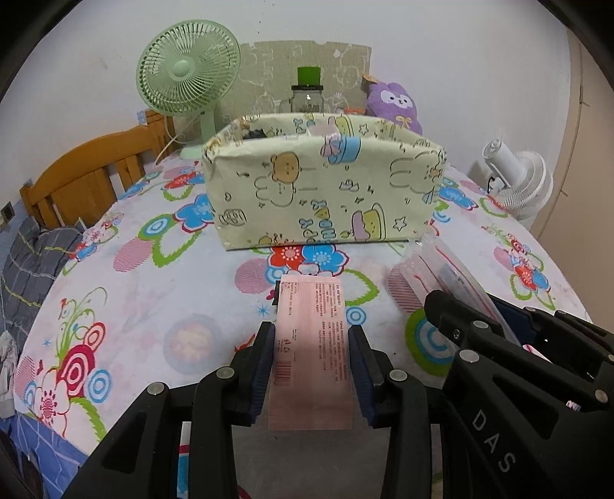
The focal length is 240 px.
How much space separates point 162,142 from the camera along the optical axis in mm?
501

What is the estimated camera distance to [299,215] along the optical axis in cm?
18.5

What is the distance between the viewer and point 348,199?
0.587 feet

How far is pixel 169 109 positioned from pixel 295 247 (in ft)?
1.355

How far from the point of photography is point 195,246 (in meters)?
0.215

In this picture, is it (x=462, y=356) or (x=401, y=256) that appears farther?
(x=401, y=256)

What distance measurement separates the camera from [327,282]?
147 millimetres

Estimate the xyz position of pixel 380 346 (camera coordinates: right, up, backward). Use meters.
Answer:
(0.046, -0.051, -0.143)

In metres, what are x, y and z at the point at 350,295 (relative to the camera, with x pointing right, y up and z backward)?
(0.030, -0.020, -0.174)

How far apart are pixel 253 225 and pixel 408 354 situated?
15.0 centimetres

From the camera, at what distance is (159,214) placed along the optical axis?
26.4 cm

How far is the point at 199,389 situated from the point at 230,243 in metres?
0.154

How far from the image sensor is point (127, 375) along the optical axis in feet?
0.381

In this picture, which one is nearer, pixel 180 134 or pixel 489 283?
pixel 489 283

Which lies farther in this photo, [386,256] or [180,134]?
[180,134]

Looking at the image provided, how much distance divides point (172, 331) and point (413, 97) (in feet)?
2.583

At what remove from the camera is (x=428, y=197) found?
0.604ft
